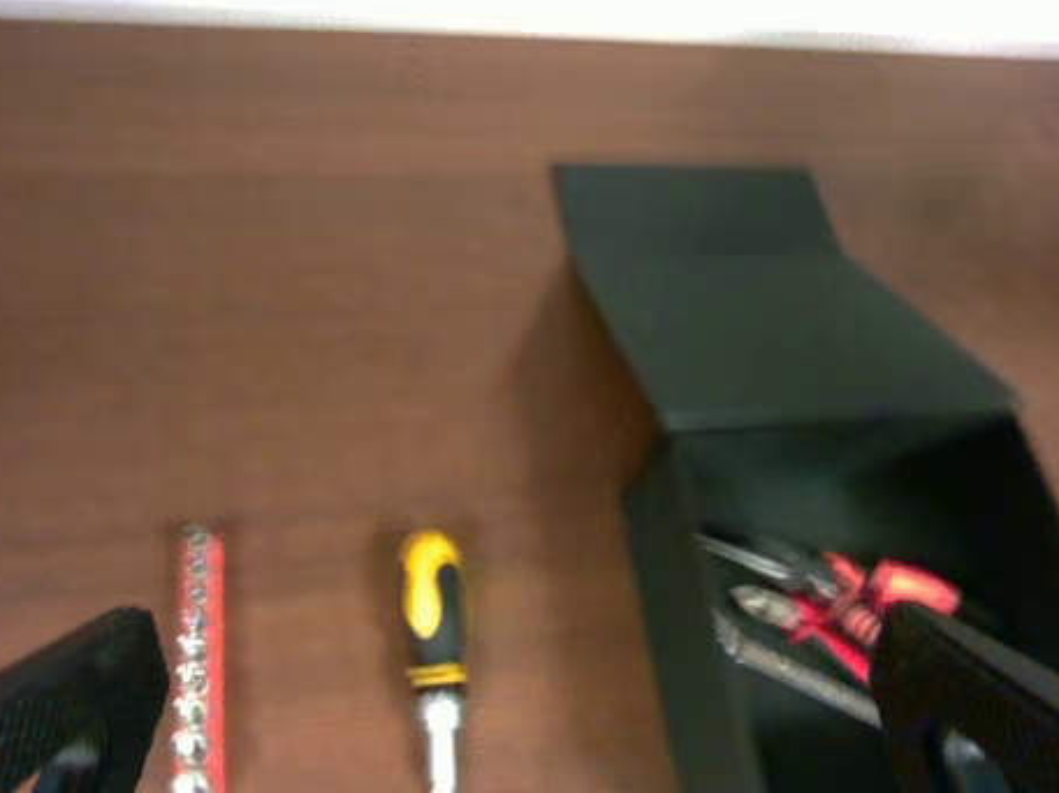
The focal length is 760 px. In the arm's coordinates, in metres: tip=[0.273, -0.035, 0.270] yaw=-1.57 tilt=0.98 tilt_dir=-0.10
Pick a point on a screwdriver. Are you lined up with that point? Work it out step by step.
Screwdriver: at (432, 553)
Going straight down, the gripper lands at: (425, 753)
Offset right in the image ≈ -0.004 m
Offset up in the image ≈ 0.084 m
Image right, in the arm's axes = (cos(yaw), sin(yaw)) = (cos(-1.57), sin(-1.57)) = (0.001, -1.000)
Image up, in the arm's axes = (-sin(yaw), cos(yaw)) = (1.000, 0.001)
Move = offset right × image right + offset up × image up = -0.004 × (0.001, -1.000) + 0.084 × (1.000, 0.001) = (0.084, 0.004) m
Goal = tip + move = (0.273, -0.035) + (0.084, 0.004) = (0.357, -0.031) m
Distance to move = √(0.084² + 0.004²) = 0.084 m
Lined up (within 0.02 m)? 0.084 ≥ 0.02, so no
